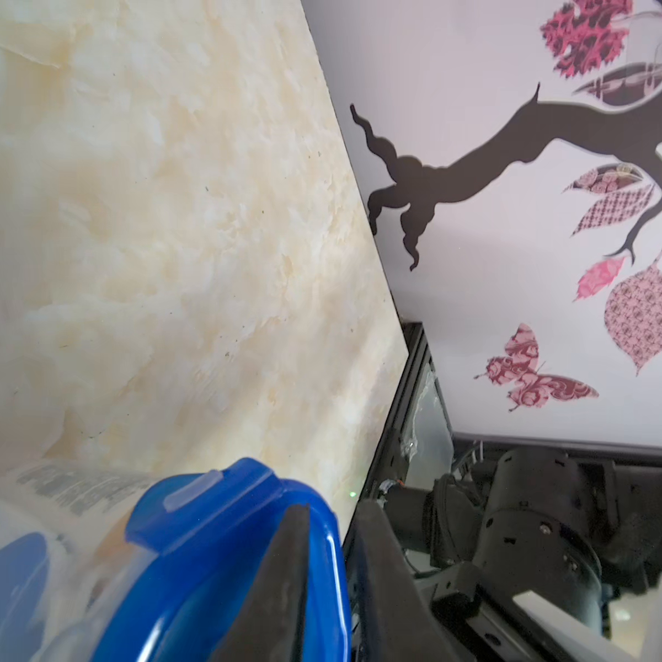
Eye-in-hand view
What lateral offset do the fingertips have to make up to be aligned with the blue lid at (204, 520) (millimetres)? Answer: left 29mm
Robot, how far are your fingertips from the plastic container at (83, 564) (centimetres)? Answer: 6.0cm
